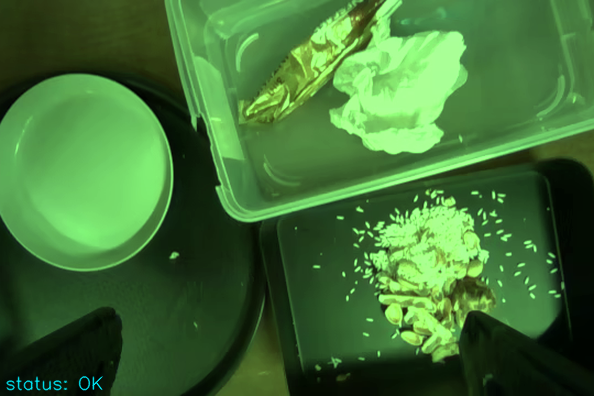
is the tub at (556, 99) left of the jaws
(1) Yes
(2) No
(2)
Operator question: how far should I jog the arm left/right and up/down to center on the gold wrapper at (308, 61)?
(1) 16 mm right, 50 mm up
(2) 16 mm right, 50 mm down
(1)
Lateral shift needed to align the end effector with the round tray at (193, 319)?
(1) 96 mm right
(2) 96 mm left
(2)
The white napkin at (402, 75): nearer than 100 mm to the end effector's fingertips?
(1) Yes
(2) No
(2)
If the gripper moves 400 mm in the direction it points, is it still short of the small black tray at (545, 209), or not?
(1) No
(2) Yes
(1)
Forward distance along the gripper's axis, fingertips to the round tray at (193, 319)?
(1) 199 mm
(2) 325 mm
(1)
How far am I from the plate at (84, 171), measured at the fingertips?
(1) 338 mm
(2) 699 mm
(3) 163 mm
(1)
